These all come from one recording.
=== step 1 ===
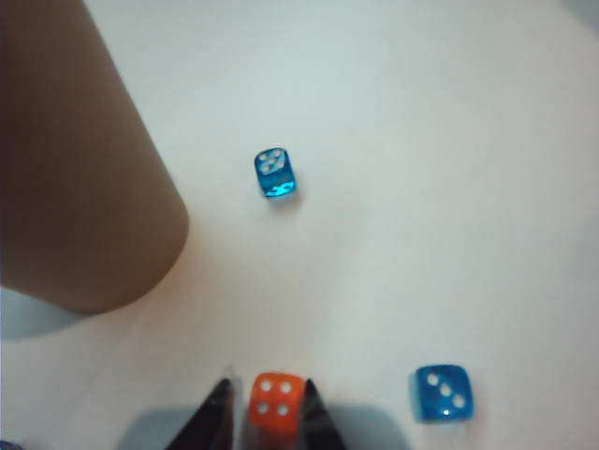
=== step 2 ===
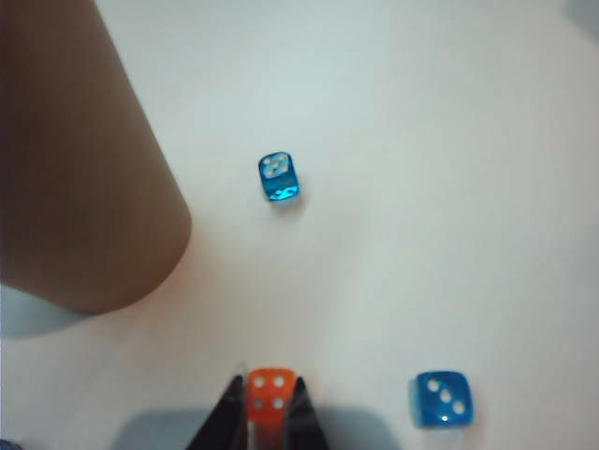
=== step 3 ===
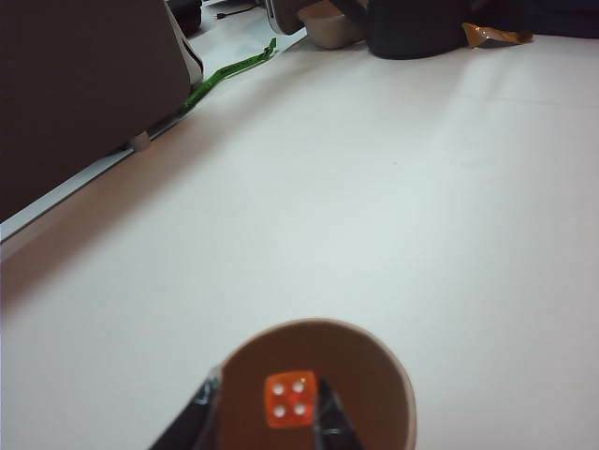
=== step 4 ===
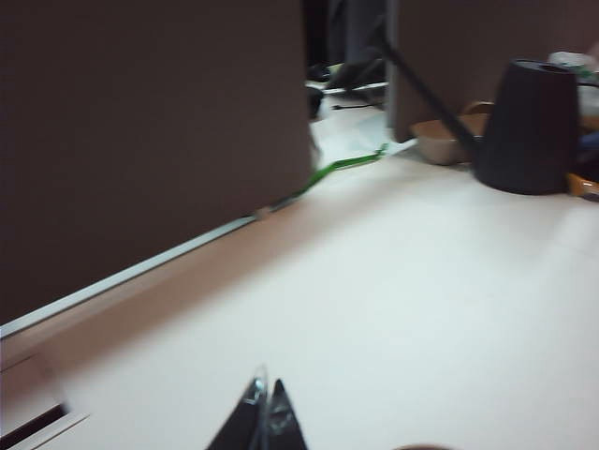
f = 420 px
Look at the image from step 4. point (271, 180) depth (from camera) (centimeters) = 58.3
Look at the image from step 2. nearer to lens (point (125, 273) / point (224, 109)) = point (125, 273)
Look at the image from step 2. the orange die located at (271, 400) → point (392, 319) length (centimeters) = 4.1
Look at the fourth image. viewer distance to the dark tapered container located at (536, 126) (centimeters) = 58.9
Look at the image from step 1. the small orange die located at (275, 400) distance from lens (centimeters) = 10.0
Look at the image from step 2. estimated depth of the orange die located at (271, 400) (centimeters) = 9.9
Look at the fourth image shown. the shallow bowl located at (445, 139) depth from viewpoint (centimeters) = 70.4
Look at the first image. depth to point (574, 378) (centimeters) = 10.4
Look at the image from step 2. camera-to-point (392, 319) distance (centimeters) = 12.0
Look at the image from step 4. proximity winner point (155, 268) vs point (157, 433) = point (157, 433)
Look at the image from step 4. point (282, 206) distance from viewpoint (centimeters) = 63.6
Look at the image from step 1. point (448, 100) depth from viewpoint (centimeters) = 15.5
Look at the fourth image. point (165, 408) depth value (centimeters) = 34.8
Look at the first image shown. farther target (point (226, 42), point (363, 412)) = point (226, 42)
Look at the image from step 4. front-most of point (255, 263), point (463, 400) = point (463, 400)
